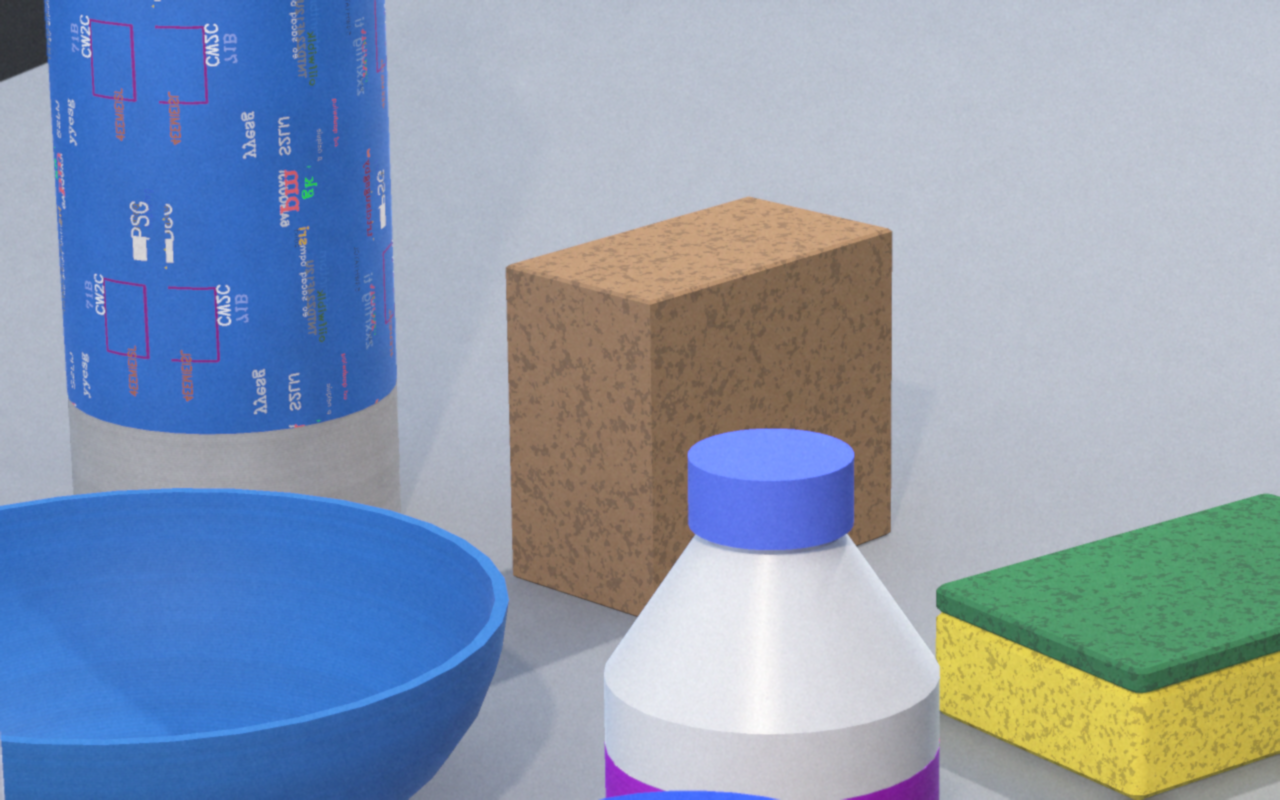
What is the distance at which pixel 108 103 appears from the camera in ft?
3.524

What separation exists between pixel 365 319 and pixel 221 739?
0.265 m

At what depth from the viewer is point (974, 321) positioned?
1.321 meters

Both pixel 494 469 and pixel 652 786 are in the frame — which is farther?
pixel 494 469

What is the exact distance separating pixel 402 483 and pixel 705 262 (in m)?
0.143

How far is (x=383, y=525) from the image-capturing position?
38.83 inches

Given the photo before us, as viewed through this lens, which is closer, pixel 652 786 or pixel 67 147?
pixel 652 786

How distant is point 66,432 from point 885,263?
26.3 cm

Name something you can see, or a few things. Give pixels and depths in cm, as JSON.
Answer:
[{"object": "bottle", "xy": [772, 644], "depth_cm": 75.1}]

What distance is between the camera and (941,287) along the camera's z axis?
1358mm

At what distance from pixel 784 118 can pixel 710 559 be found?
32.63 inches

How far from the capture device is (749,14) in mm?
1749

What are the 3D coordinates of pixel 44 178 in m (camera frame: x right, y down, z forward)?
(-0.212, -0.079, 1.507)

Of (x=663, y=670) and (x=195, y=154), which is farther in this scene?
(x=195, y=154)

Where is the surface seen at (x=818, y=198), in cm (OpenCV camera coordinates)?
(6.2, -7.0, 146.6)

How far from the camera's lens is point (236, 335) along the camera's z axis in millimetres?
1085

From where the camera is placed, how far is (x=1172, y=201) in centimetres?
145.6

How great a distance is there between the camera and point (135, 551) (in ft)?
3.294
